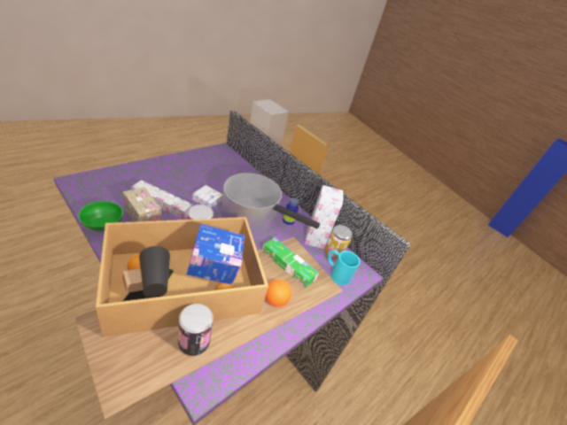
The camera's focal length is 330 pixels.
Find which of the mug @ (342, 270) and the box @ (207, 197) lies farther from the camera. the box
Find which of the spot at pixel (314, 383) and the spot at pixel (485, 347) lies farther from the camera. the spot at pixel (485, 347)
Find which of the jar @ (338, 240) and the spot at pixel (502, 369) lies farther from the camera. the spot at pixel (502, 369)
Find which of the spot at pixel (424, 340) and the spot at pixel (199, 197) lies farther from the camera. the spot at pixel (424, 340)
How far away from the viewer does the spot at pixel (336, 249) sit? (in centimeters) ~109.4 cm
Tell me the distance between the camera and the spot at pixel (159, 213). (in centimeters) ~104.5 cm
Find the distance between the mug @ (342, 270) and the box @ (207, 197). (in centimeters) ~54.0 cm
